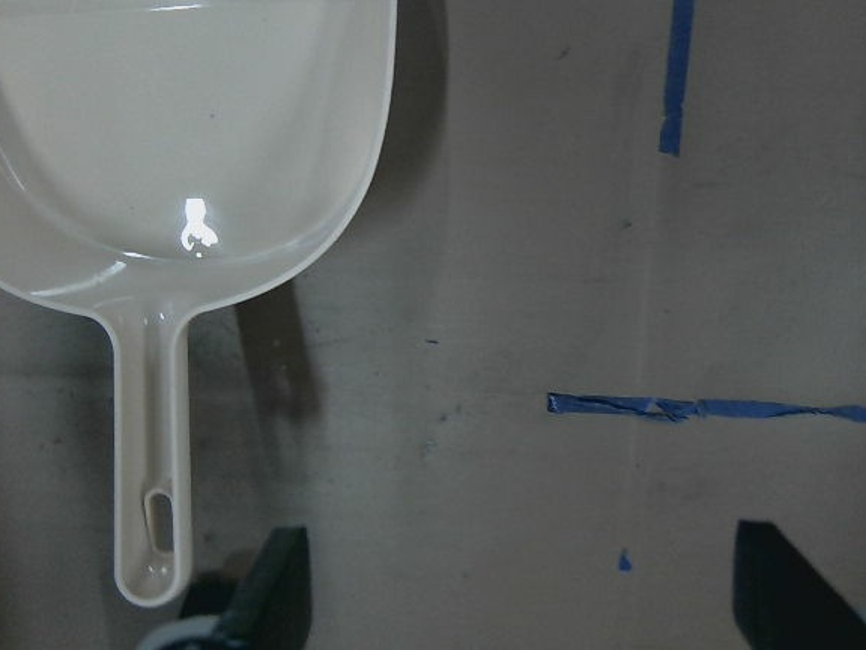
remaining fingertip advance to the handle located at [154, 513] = 14.1 centimetres
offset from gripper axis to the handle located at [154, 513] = Left by 14.9 centimetres, then down by 5.3 centimetres
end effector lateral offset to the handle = Left by 14.9 centimetres
